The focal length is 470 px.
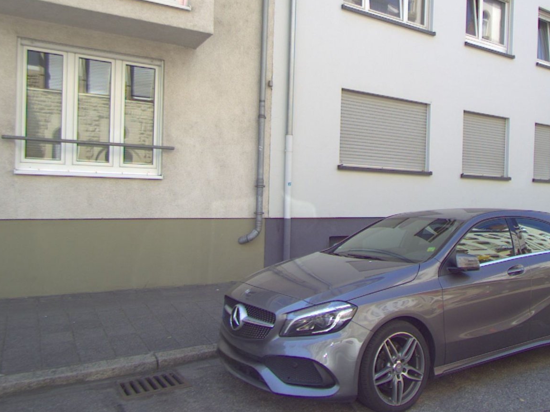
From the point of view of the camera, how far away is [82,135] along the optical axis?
6.66 metres

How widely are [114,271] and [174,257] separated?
0.86 meters

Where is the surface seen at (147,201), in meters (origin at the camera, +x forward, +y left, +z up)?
(6.92, 1.85, 0.06)

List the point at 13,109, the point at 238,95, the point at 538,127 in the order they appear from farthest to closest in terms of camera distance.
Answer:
the point at 538,127
the point at 238,95
the point at 13,109

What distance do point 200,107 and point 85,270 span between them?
2.79 meters

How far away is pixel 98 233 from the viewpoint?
21.8 feet

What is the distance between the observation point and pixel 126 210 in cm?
680

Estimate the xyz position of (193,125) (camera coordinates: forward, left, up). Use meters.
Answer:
(7.17, 1.22, 1.18)

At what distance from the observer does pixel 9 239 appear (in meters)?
6.21

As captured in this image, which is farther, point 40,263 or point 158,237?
point 158,237

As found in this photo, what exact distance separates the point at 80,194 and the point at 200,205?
5.53ft

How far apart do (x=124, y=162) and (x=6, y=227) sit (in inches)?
65.8

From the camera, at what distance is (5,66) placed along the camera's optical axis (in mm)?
6074

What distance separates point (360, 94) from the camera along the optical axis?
8760 millimetres

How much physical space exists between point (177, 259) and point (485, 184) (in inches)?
287

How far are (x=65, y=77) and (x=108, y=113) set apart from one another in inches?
27.0

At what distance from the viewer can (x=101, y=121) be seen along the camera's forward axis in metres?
6.74

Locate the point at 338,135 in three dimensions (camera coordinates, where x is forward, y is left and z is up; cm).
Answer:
(853, -117, 124)

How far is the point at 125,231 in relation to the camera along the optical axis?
6808 millimetres

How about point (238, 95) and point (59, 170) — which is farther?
point (238, 95)

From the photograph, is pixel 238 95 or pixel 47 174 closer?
pixel 47 174

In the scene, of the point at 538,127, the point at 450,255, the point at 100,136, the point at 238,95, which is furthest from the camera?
the point at 538,127

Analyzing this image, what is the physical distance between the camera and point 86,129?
6653 mm
